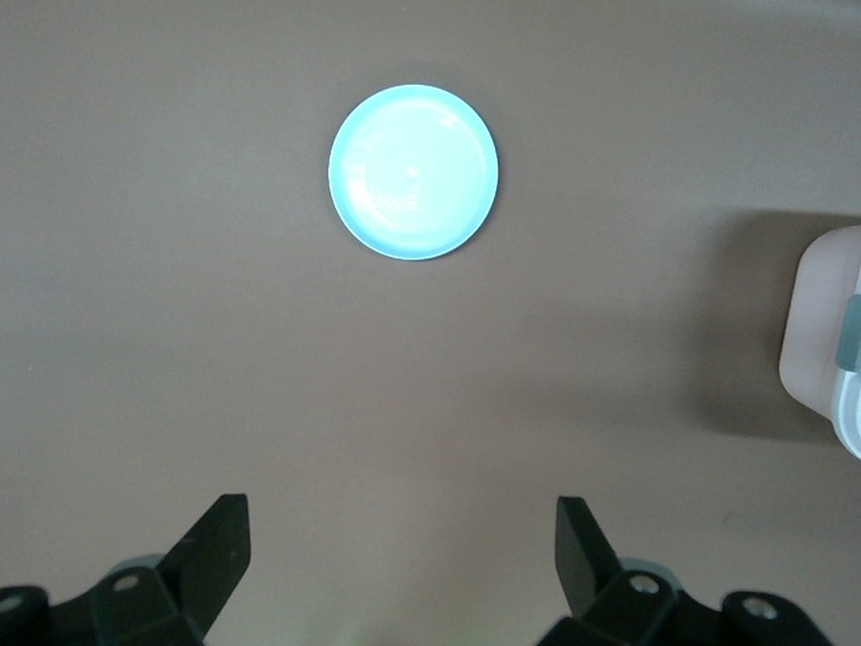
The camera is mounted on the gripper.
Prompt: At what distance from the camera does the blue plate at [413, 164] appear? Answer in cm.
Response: Approx. 57.4 cm

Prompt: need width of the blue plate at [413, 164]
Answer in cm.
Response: Approx. 18.5 cm

